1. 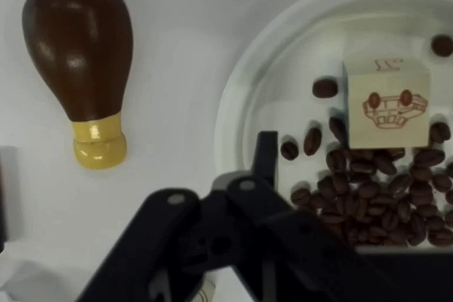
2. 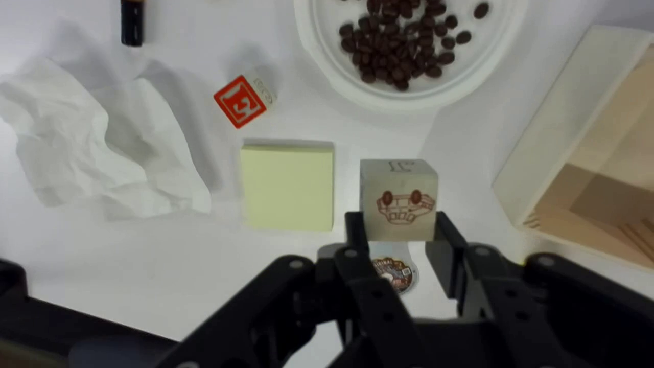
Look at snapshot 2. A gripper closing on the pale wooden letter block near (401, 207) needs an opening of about 3.2 cm.
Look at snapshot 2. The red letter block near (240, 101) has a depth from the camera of 26.6 cm.
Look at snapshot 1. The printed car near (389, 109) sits 15.8 cm from the camera.
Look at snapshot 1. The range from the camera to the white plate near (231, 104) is 18.6 cm.
